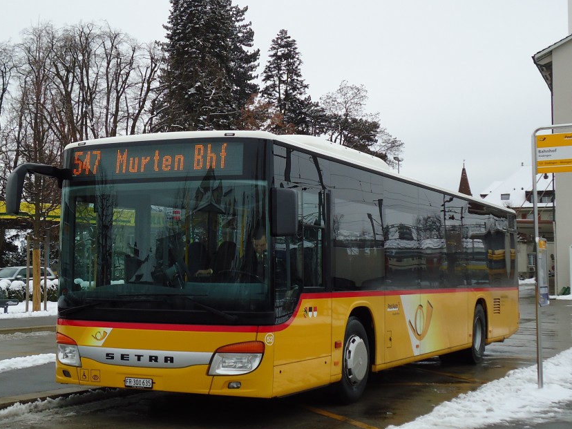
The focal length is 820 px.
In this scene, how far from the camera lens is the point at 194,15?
48.0 meters

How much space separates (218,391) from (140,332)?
0.97 metres

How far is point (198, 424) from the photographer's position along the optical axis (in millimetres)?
8436

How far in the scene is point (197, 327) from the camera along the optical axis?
7769 millimetres

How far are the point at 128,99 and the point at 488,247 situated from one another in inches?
1387

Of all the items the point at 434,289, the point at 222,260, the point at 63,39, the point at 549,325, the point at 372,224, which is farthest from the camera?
the point at 63,39

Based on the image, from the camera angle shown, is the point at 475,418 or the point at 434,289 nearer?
the point at 475,418

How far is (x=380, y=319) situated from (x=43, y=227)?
903 inches

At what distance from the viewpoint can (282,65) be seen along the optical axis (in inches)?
2599

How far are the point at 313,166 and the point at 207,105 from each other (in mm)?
37219

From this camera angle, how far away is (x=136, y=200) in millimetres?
8293

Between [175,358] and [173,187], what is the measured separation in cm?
168

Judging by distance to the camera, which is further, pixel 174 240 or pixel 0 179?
pixel 0 179

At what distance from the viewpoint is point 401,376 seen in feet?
41.8

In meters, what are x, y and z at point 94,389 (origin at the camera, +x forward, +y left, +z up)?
(9.99, 2.35, -2.14)

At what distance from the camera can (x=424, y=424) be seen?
26.5 feet

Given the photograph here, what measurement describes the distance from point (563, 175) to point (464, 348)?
33983 mm

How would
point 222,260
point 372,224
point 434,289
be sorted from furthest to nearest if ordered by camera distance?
point 434,289 > point 372,224 > point 222,260

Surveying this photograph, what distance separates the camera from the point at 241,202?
7918 mm

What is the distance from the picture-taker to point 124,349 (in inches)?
317

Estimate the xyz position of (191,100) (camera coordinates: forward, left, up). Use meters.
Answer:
(45.89, 5.35, 6.42)

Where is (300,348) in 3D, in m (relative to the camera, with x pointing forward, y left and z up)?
(8.22, -0.14, -1.34)

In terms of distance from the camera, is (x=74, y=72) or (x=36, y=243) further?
(x=74, y=72)
